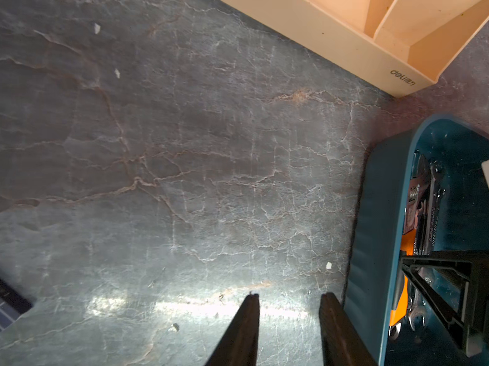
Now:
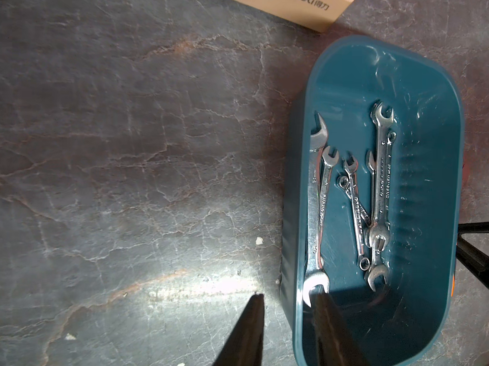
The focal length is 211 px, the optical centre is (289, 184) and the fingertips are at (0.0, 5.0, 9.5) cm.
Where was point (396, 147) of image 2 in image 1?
[445, 201]
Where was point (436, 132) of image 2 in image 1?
[484, 192]
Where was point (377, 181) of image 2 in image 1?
[427, 227]
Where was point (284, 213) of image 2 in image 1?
[354, 243]
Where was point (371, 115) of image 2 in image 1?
[427, 169]
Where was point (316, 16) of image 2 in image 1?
[402, 88]
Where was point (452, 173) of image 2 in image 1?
out of view
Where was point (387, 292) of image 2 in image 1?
[428, 335]
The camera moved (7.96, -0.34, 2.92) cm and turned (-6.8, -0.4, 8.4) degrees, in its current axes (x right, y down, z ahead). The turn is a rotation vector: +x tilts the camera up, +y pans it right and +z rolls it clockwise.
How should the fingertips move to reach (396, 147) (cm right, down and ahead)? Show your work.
Match in image 1: (445, 201)
Lens distortion: small
With the camera's turn undone = (445, 201) rotated by (6.8, 0.4, -8.4) degrees = (447, 153)
Disparity in x = 447 - 396 = 51 px
Pixels from centre = 447 - 289 = 158 px
Depth = (focal length · move right - pixels from centre · move ahead) / disparity = (211 · 7.96 - 158 · 2.92) / 51 = (1679.56 - 461.36) / 51 = 1218.2 / 51 = 23.9 cm
Right of the camera ≈ 12.2 cm
Down from the camera ≈ -3.9 cm
Offset = (right, down, depth) - fingertips = (12.2, -3.9, 23.9) - (0.0, 5.0, 9.5) = (12.2, -8.9, 14.4) cm
Would the fingertips close on that exact spot? no
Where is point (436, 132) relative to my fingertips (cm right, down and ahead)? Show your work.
Match in image 1: (484, 192)
Lens distortion: small
With the camera's turn undone = (484, 192) rotated by (6.8, 0.4, -8.4) degrees = (486, 138)
Disparity in x = 486 - 436 = 50 px
Pixels from centre = 486 - 289 = 197 px
Depth = (focal length · move right - pixels from centre · move ahead) / disparity = (211 · 7.96 - 197 · 2.92) / 50 = (1679.56 - 575.24) / 50 = 1104.32 / 50 = 22.1 cm
Right of the camera ≈ 15.5 cm
Down from the camera ≈ -5.1 cm
Offset = (right, down, depth) - fingertips = (15.5, -5.1, 22.1) - (0.0, 5.0, 9.5) = (15.5, -10.1, 12.6) cm
Would the fingertips close on that exact spot? no
